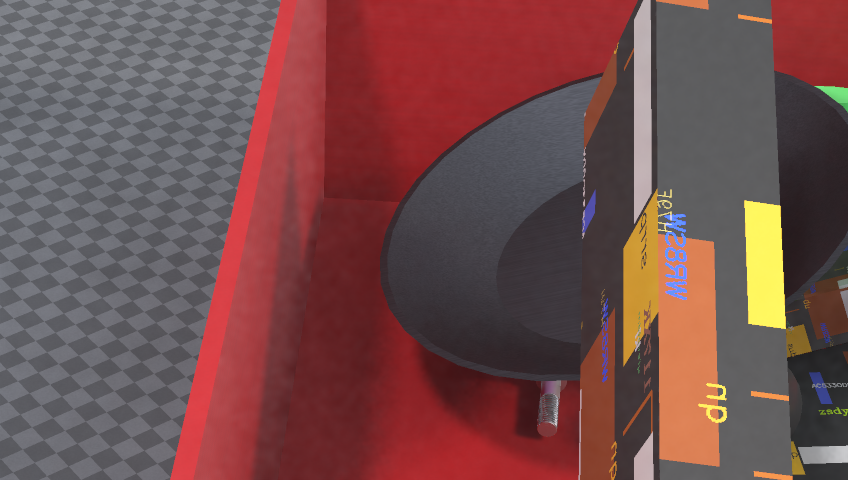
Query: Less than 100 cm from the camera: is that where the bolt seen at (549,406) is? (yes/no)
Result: yes
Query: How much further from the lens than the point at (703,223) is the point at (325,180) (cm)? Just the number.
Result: 31.0
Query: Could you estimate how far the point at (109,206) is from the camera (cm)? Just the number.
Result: 86.3
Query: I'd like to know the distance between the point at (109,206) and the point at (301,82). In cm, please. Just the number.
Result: 18.3
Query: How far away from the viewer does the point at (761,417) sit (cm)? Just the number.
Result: 52.7
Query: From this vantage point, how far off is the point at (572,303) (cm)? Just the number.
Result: 70.5
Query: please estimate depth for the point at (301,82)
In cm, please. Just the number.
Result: 71.3
